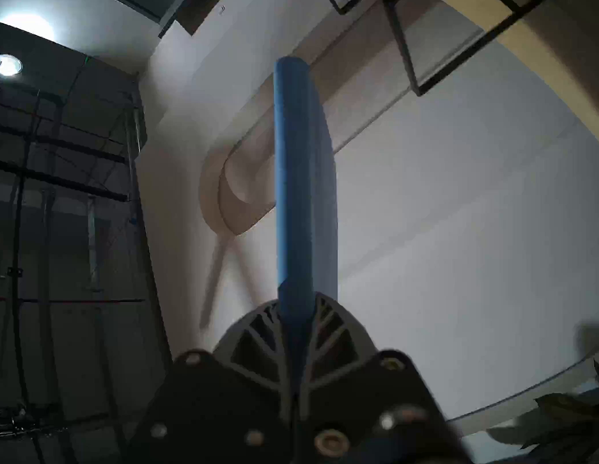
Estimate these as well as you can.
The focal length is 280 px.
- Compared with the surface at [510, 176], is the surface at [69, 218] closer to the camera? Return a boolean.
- False
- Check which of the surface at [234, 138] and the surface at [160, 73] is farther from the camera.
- The surface at [160, 73].
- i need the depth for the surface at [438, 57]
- 4.2 ft.
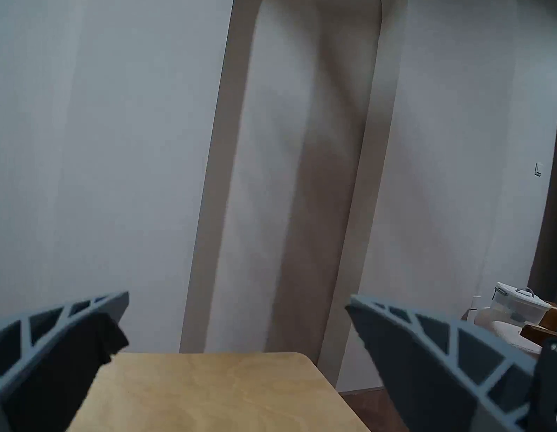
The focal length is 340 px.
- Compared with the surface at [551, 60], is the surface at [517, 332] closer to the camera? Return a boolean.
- True
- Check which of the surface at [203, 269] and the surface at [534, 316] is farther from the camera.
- The surface at [534, 316].
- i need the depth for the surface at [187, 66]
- 3.7 ft.
